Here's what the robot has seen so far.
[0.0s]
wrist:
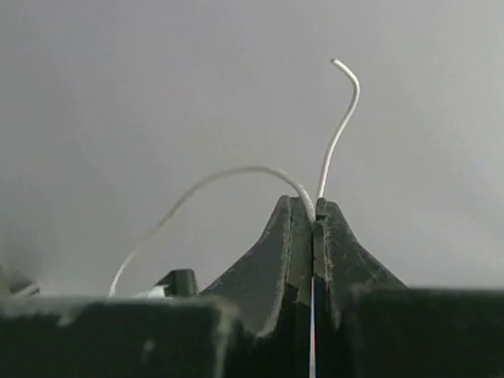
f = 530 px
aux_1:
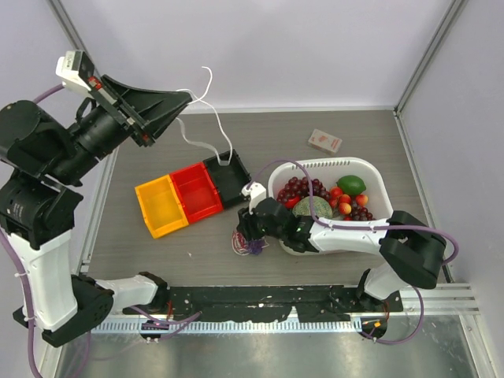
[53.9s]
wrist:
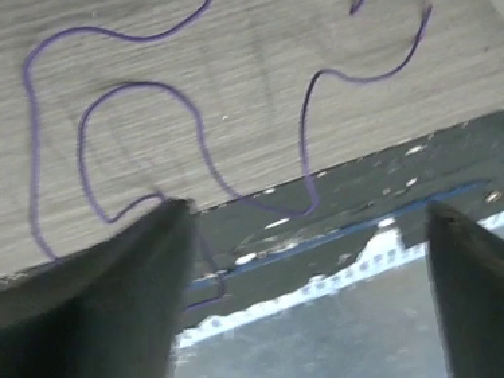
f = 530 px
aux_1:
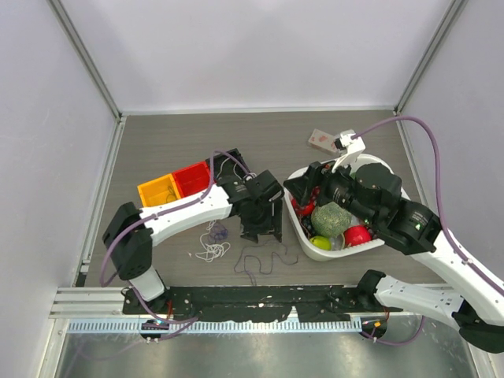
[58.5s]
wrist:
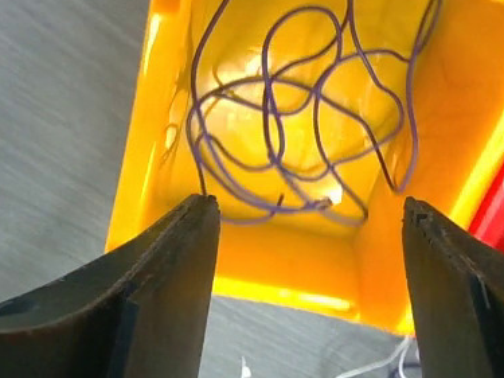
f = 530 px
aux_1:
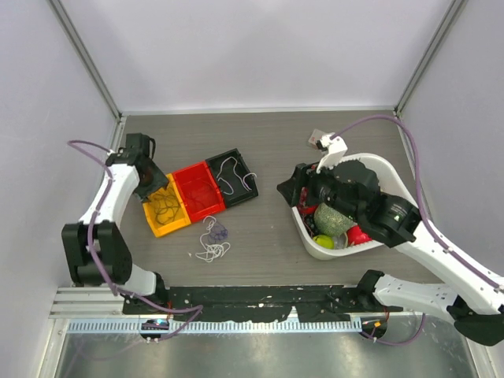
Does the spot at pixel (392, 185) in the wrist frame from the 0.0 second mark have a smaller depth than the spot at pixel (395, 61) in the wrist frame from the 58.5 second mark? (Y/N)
N
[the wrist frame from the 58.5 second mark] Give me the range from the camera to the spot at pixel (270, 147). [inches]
9.8
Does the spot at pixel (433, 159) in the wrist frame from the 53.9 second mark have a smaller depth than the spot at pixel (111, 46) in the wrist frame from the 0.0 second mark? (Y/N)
Y
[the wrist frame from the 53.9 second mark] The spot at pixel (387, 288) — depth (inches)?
16.1
